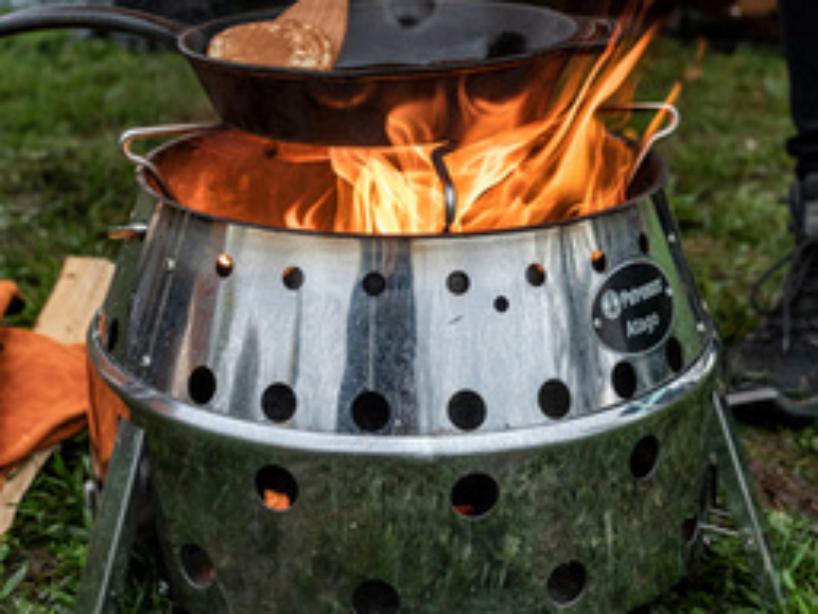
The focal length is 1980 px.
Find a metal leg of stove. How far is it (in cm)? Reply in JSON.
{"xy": [106, 555], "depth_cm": 136.1}
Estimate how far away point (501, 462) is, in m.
1.29
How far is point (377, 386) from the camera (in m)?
1.29
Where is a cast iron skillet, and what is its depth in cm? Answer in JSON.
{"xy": [364, 68], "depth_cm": 138.6}
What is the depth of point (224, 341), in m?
1.33
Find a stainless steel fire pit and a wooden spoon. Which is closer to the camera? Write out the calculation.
Stainless steel fire pit: at (412, 424), depth ≈ 129.2 cm
Wooden spoon: at (313, 11), depth ≈ 149.3 cm
Depths: 129.2 < 149.3
Closer to the camera: stainless steel fire pit
